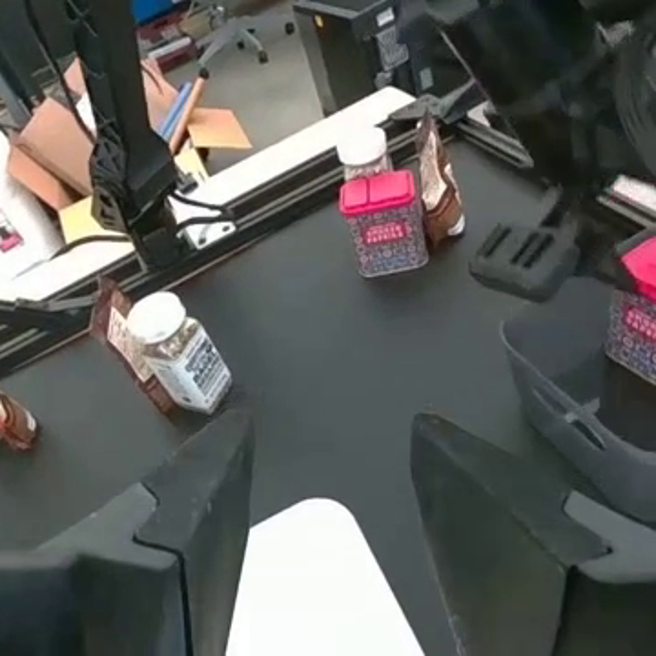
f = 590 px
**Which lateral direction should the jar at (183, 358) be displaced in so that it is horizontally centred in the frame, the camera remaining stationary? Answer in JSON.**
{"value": "right"}

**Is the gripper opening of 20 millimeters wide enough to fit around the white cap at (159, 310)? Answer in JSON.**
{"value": false}

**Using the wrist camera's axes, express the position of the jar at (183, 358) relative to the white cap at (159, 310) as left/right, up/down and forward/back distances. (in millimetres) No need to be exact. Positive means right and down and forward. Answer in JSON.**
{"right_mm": 18, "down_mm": 37, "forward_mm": 5}

